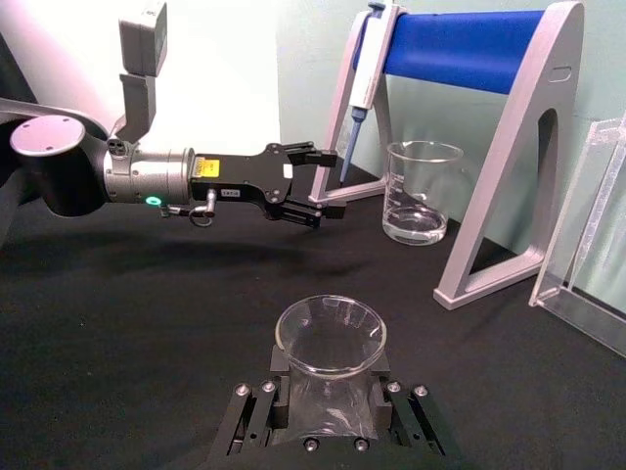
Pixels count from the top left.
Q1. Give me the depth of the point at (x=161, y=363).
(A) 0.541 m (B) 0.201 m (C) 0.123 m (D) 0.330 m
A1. (D)

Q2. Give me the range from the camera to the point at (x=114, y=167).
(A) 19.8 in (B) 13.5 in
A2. (B)

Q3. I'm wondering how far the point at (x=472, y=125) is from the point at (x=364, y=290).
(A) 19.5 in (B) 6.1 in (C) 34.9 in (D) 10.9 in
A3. (D)

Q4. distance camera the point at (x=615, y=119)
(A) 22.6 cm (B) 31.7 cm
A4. (B)

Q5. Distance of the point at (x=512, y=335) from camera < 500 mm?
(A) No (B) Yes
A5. (B)

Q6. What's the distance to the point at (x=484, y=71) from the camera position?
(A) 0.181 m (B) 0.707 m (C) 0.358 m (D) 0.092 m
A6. (C)

